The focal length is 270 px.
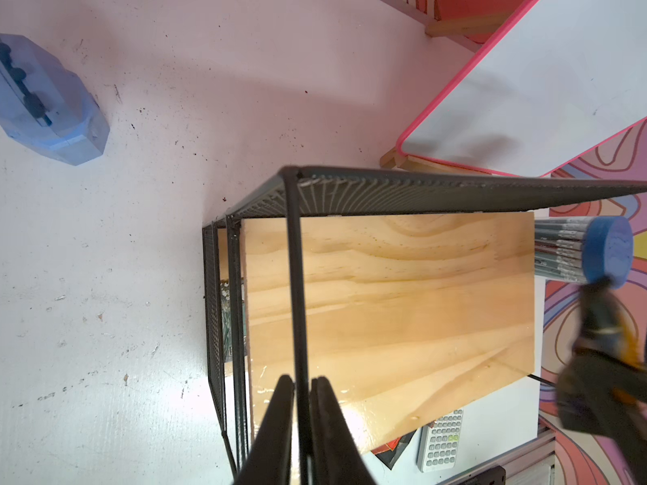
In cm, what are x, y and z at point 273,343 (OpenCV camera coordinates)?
(-3.0, 5.5, 15.8)

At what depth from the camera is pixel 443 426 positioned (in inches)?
18.24

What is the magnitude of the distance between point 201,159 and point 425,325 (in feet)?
0.846

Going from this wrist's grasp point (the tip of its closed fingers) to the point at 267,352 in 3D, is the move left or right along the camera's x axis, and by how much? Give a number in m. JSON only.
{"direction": "left", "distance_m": 0.024}

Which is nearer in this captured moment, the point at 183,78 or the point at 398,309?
the point at 398,309

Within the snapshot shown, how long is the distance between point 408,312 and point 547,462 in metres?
0.755

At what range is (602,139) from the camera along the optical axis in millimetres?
441

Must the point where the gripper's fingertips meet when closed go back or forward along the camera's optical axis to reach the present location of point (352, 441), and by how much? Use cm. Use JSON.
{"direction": "back", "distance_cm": 2.8}

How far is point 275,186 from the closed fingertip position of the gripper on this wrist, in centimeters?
6.7

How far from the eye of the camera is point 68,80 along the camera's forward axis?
164mm

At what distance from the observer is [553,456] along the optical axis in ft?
2.212

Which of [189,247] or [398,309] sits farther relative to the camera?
[189,247]

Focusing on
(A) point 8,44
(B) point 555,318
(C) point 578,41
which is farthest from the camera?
(B) point 555,318

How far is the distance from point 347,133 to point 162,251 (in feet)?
0.860

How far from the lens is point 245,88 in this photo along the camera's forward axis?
0.296m

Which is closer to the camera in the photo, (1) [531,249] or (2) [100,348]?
(2) [100,348]

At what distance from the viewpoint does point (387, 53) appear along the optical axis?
0.393 meters

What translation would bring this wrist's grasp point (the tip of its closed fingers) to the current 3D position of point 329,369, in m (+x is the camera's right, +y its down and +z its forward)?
(0.012, 0.026, 0.078)

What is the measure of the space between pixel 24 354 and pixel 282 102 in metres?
0.339

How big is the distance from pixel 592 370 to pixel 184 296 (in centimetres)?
31.4

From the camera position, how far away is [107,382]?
24.2cm

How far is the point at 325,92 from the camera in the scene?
0.346m

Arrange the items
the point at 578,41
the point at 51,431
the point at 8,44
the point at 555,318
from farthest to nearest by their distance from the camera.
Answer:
the point at 555,318, the point at 578,41, the point at 51,431, the point at 8,44

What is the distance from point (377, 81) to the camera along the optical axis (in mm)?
386

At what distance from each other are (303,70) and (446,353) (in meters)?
0.325

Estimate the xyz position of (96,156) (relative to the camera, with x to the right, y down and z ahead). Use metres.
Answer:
(-0.207, -0.074, 0.228)

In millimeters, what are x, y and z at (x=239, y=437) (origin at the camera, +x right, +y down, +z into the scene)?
(-51, 111, 163)
